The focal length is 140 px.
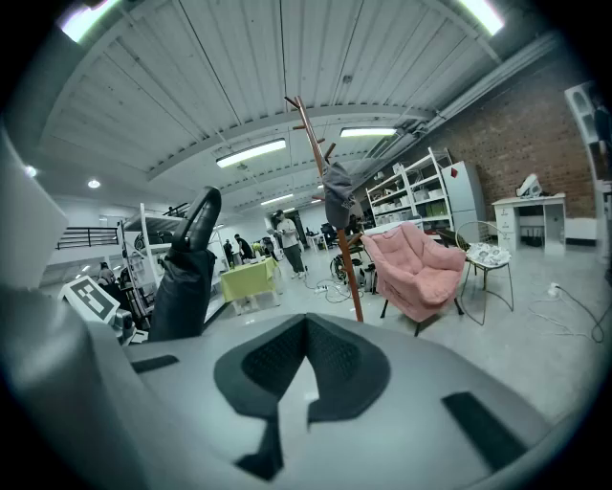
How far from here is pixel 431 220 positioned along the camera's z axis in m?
2.612

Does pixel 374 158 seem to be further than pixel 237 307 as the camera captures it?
Yes

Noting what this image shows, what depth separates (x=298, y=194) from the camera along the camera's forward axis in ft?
14.863

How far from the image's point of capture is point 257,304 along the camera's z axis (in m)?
2.358

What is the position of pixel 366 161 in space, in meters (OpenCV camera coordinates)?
(1.771, -2.383, 3.735)

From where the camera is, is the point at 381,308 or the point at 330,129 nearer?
the point at 381,308

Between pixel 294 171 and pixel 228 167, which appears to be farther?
pixel 294 171

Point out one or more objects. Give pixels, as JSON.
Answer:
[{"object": "coat rack", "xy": [341, 245]}, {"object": "umbrella", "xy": [185, 277]}]

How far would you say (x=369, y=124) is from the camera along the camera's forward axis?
2.191m

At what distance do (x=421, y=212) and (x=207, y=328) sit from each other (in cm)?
483.4

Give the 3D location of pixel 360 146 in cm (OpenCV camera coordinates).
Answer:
(137.3, -240.0, 311.8)

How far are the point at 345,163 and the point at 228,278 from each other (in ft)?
13.120

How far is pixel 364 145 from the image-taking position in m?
3.072

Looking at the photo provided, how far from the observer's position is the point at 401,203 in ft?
10.432

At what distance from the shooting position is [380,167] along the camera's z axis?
393.7 cm

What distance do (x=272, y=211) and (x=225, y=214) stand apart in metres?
1.525

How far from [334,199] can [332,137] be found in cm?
286.5

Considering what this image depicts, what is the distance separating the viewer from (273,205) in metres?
4.527
